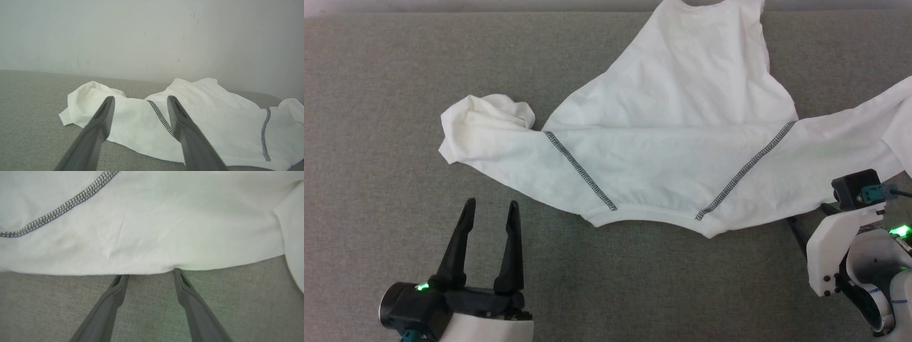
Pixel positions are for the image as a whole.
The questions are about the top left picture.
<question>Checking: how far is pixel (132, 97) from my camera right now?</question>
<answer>~314 mm</answer>
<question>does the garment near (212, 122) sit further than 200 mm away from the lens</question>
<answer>Yes</answer>
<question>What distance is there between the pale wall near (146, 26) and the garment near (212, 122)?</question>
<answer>~366 mm</answer>
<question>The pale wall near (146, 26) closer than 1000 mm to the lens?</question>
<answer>Yes</answer>
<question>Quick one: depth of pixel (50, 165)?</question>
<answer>~158 mm</answer>
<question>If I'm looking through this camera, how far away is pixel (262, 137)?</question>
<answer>~277 mm</answer>
